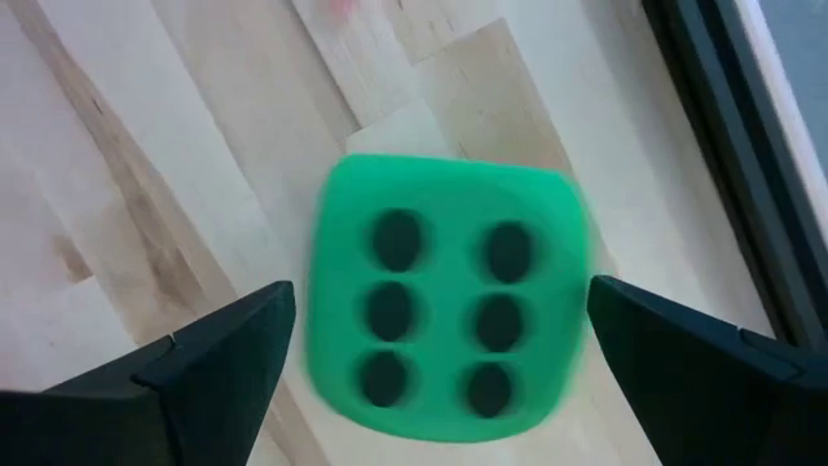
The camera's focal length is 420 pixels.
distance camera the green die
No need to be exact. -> The camera is 11 centimeters from the green die.
